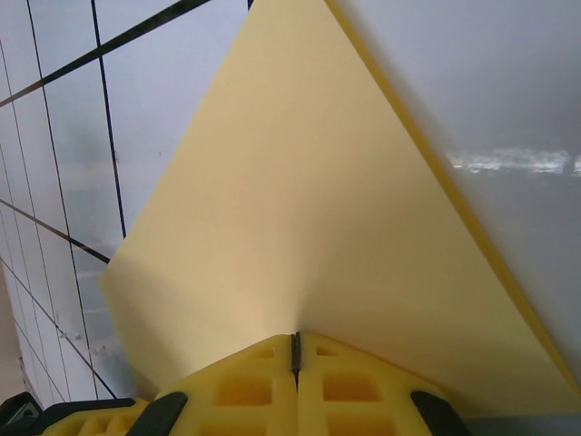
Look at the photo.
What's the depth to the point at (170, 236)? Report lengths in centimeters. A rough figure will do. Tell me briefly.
The camera sees the point at (170, 236) at a depth of 13cm.
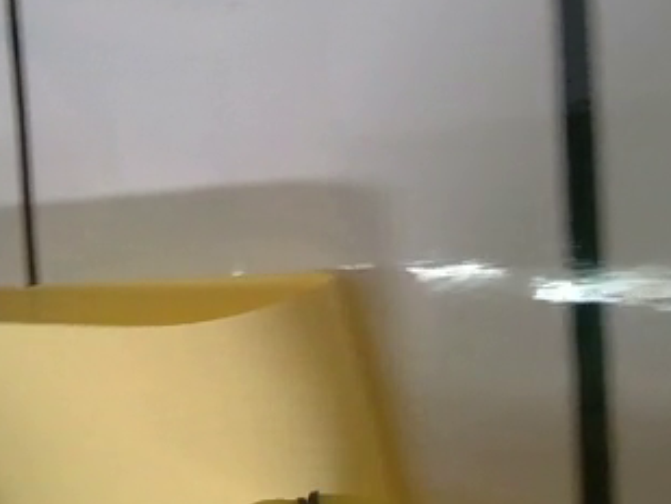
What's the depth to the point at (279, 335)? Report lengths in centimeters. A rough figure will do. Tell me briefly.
The camera sees the point at (279, 335) at a depth of 11cm.
